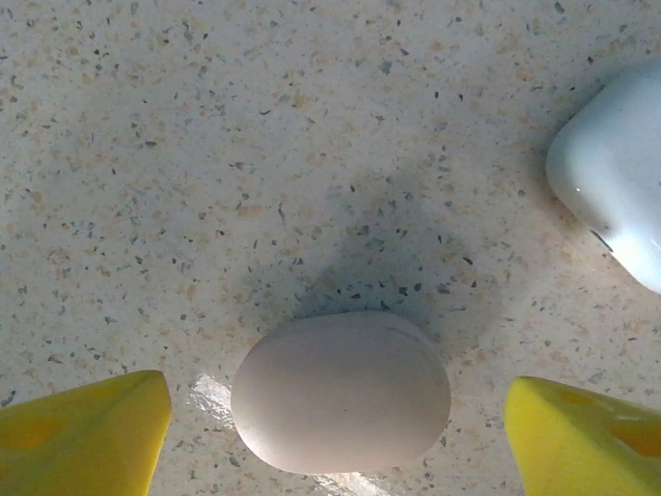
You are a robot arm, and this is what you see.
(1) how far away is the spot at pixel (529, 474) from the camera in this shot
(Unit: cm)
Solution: 8.4 centimeters
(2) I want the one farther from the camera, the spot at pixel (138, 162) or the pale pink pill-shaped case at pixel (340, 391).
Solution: the spot at pixel (138, 162)
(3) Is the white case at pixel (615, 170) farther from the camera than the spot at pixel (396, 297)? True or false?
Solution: false
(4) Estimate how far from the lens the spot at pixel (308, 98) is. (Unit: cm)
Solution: 12.4 centimeters
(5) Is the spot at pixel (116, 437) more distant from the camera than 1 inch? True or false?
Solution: true
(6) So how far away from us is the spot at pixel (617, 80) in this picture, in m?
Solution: 0.104 meters
